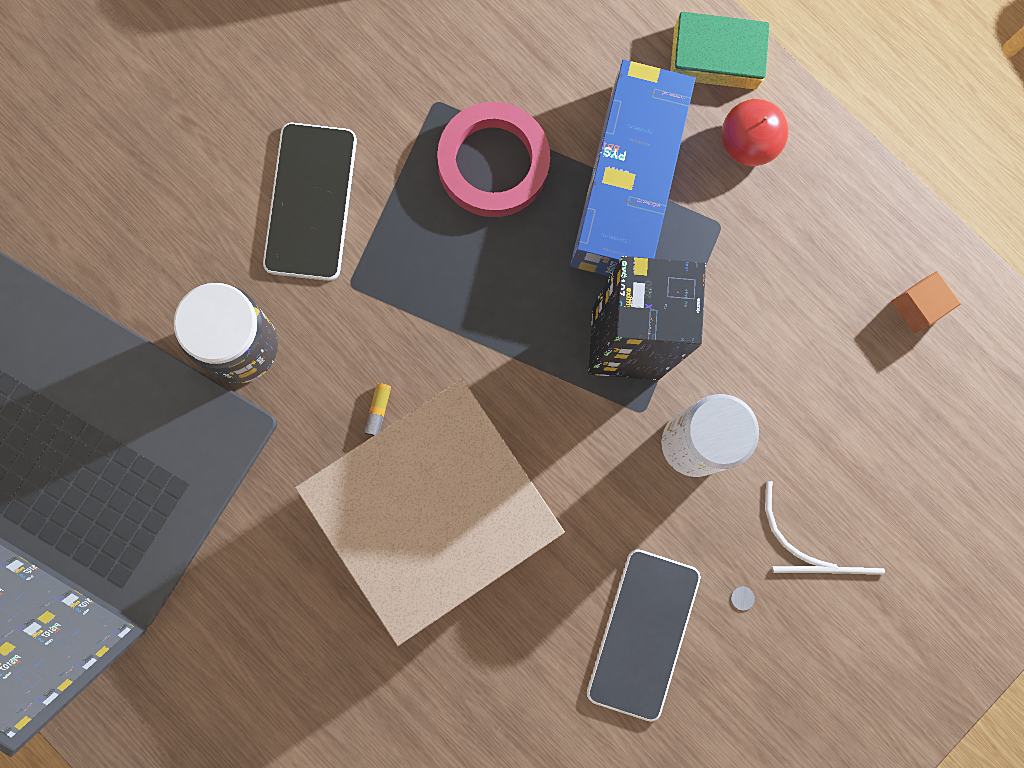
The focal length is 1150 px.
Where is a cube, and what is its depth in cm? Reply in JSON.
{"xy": [926, 302], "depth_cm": 111.6}
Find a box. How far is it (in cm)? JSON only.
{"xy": [647, 318], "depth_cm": 93.5}
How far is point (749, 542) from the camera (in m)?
1.114
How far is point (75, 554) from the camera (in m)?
1.069
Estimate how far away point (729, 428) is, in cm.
100.5
